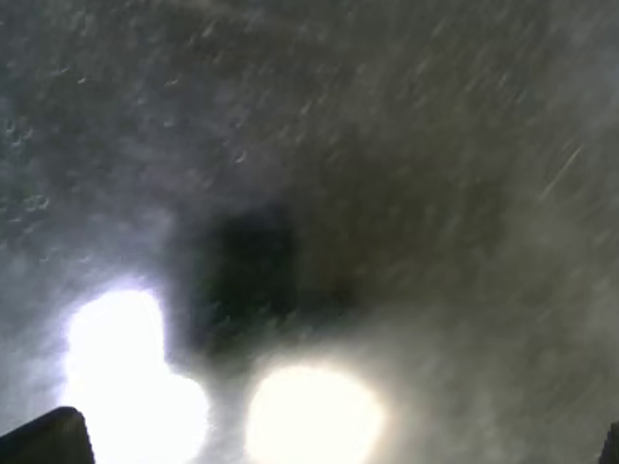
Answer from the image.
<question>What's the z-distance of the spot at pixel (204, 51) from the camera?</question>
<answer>About 19.9 centimetres.</answer>
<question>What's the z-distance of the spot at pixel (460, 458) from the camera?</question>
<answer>About 20.8 centimetres.</answer>
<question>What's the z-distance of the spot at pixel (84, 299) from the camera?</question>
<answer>About 19.2 centimetres.</answer>
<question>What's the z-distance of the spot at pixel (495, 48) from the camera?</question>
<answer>About 21.3 centimetres.</answer>
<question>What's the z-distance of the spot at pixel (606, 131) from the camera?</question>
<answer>About 21.9 centimetres.</answer>
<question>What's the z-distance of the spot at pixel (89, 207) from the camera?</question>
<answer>About 19.3 centimetres.</answer>
